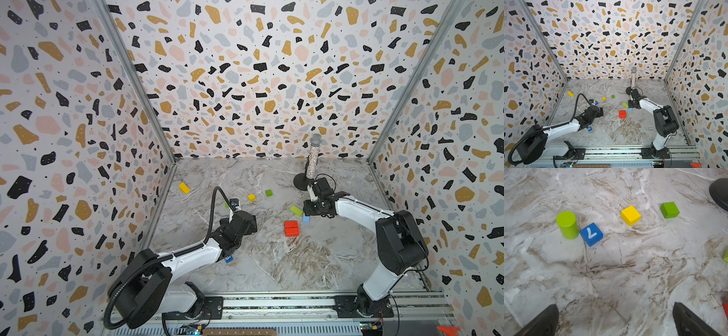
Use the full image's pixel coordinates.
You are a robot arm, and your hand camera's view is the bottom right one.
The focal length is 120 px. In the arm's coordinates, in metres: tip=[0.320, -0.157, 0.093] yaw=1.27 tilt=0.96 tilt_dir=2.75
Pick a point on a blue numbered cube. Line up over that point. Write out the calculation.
Blue numbered cube: pixel (591, 234)
Spot straight below the gripper: (607, 312)
Offset right in the picture ≈ -0.033 m
Offset up in the picture ≈ 0.110 m
Picture right, in the arm's axes = (cos(yaw), sin(yaw)) = (cos(1.27), sin(1.27)) = (0.296, 0.955)
Picture up, in the arm's axes = (-sin(yaw), cos(yaw)) = (-0.955, 0.296)
Move = offset right · picture right + offset up · picture up = -0.033 · (0.296, 0.955) + 0.110 · (-0.955, 0.296) = (-0.115, 0.001) m
New position = tip + move = (0.320, -0.157) + (-0.115, 0.001) = (0.205, -0.156) m
Distance to move = √((-0.115)² + 0.001²) = 0.115 m
Lined up before the move (within 0.02 m)? 0.115 ≥ 0.02, so no
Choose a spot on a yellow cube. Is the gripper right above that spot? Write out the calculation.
Yellow cube: pixel (630, 215)
Spot straight below the gripper: (607, 312)
Offset right in the picture ≈ 0.039 m
Offset up in the picture ≈ 0.159 m
Picture right, in the arm's axes = (cos(yaw), sin(yaw)) = (cos(1.27), sin(1.27)) = (0.296, 0.955)
Picture up, in the arm's axes = (-sin(yaw), cos(yaw)) = (-0.955, 0.296)
Move = offset right · picture right + offset up · picture up = 0.039 · (0.296, 0.955) + 0.159 · (-0.955, 0.296) = (-0.140, 0.084) m
New position = tip + move = (0.320, -0.157) + (-0.140, 0.084) = (0.180, -0.073) m
Distance to move = √((-0.140)² + 0.084²) = 0.163 m
Lined up (within 0.02 m)? 0.163 ≥ 0.02, so no
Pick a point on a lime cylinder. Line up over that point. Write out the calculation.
Lime cylinder: pixel (567, 223)
Spot straight below the gripper: (607, 312)
Offset right in the picture ≈ -0.068 m
Offset up in the picture ≈ 0.113 m
Picture right, in the arm's axes = (cos(yaw), sin(yaw)) = (cos(1.27), sin(1.27)) = (0.296, 0.955)
Picture up, in the arm's axes = (-sin(yaw), cos(yaw)) = (-0.955, 0.296)
Move = offset right · picture right + offset up · picture up = -0.068 · (0.296, 0.955) + 0.113 · (-0.955, 0.296) = (-0.128, -0.031) m
New position = tip + move = (0.320, -0.157) + (-0.128, -0.031) = (0.192, -0.188) m
Distance to move = √((-0.128)² + (-0.031)²) = 0.132 m
Lined up before the move (within 0.02 m)? 0.132 ≥ 0.02, so no
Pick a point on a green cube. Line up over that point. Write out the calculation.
Green cube: pixel (669, 209)
Spot straight below the gripper: (607, 312)
Offset right in the picture ≈ 0.127 m
Offset up in the picture ≈ 0.180 m
Picture right, in the arm's axes = (cos(yaw), sin(yaw)) = (cos(1.27), sin(1.27)) = (0.296, 0.955)
Picture up, in the arm's axes = (-sin(yaw), cos(yaw)) = (-0.955, 0.296)
Move = offset right · picture right + offset up · picture up = 0.127 · (0.296, 0.955) + 0.180 · (-0.955, 0.296) = (-0.134, 0.175) m
New position = tip + move = (0.320, -0.157) + (-0.134, 0.175) = (0.186, 0.018) m
Distance to move = √((-0.134)² + 0.175²) = 0.220 m
Lined up before the move (within 0.02 m)? 0.220 ≥ 0.02, so no
